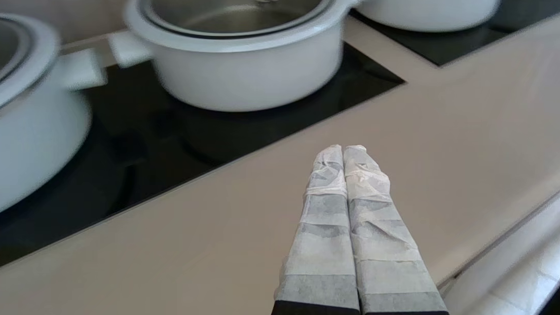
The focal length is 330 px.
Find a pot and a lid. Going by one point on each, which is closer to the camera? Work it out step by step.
Pot: pixel (36, 112), depth ≈ 37.8 cm
Lid: pixel (203, 12), depth ≈ 64.3 cm
Compare the depths: 37.8 < 64.3
Answer: pot
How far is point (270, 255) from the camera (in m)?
0.355
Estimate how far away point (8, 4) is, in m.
0.551
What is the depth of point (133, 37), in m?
0.471
